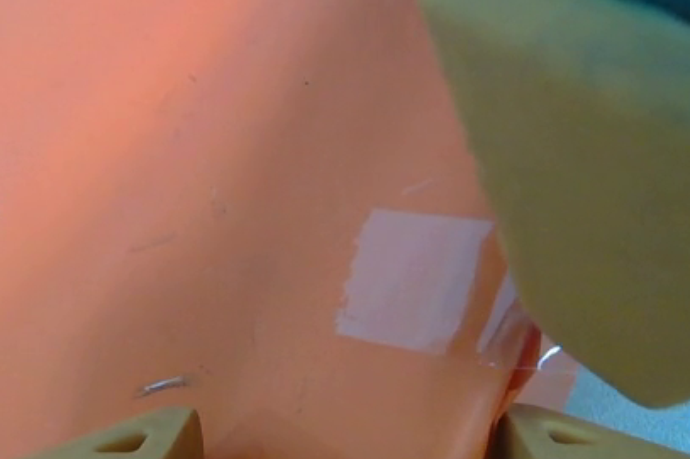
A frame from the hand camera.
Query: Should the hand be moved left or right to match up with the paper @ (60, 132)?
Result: Left.
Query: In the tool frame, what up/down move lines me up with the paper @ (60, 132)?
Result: 2.8 cm up.
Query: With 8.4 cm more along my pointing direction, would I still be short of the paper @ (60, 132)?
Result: Nope.
